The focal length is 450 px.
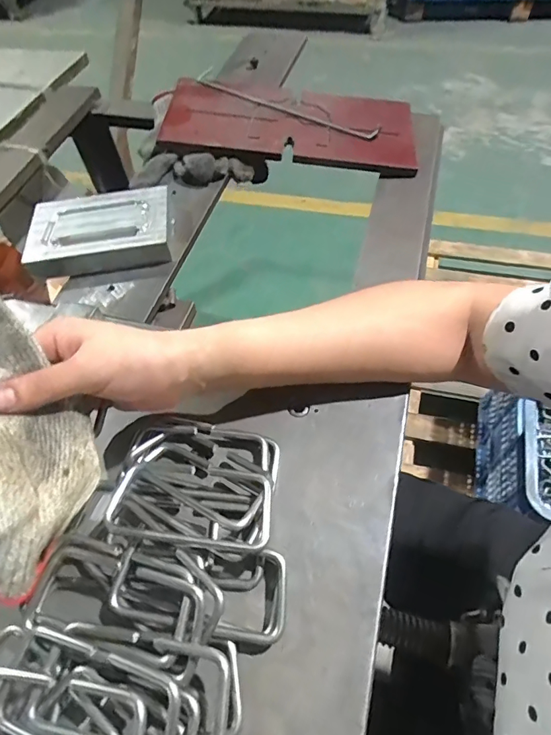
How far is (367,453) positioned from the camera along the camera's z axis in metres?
0.330

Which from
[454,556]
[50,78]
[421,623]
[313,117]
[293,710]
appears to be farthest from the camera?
[50,78]

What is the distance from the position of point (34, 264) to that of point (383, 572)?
1.348ft

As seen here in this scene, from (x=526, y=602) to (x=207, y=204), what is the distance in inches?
18.17

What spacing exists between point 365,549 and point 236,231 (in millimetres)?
1616

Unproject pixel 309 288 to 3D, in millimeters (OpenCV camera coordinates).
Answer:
(114, -266, 1503)

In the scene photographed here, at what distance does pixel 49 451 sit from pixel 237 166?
0.399 metres

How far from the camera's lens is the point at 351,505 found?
0.308 m

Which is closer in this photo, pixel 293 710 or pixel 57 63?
pixel 293 710

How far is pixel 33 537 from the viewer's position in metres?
0.251

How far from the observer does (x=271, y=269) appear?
59.37 inches

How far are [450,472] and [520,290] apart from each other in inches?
34.54

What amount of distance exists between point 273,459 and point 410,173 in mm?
390

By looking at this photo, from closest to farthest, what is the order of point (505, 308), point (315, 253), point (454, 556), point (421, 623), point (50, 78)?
point (505, 308) → point (421, 623) → point (454, 556) → point (50, 78) → point (315, 253)

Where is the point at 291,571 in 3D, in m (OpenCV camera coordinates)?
(0.010, 0.130, 0.285)

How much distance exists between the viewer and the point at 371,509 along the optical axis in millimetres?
305

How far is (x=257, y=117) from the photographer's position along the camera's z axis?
0.571m

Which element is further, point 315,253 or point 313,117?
point 315,253

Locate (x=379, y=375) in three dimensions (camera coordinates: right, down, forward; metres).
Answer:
(0.078, 0.006, 0.337)

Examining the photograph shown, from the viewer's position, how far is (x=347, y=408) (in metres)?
0.348

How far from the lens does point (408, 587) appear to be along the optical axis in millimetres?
491

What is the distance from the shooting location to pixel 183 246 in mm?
466

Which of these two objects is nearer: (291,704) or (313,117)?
(291,704)
